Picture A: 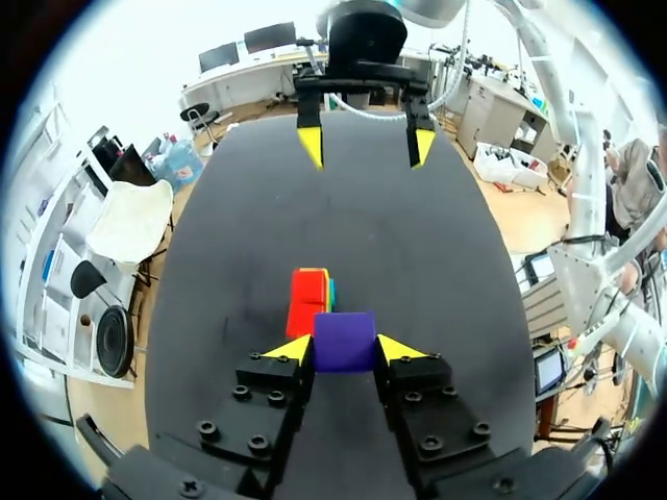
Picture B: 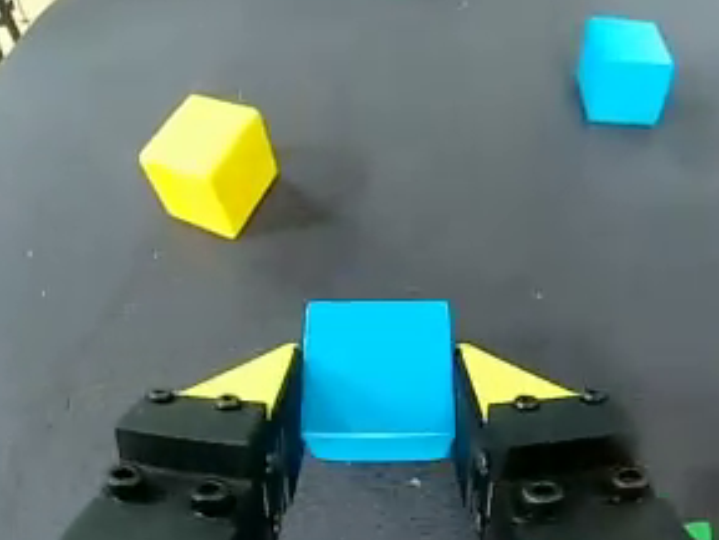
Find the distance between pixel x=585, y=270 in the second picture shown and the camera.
0.150 m
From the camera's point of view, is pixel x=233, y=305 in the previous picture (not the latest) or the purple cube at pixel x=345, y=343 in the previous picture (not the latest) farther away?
pixel x=233, y=305 in the previous picture (not the latest)
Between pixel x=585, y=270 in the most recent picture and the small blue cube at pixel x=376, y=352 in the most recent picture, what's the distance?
0.080 m
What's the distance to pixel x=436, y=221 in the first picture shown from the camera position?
0.374 m
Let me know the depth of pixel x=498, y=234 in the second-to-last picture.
0.360 m
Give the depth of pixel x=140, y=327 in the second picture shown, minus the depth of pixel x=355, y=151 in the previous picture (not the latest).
-0.319 m
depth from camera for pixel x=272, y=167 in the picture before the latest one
0.456 m
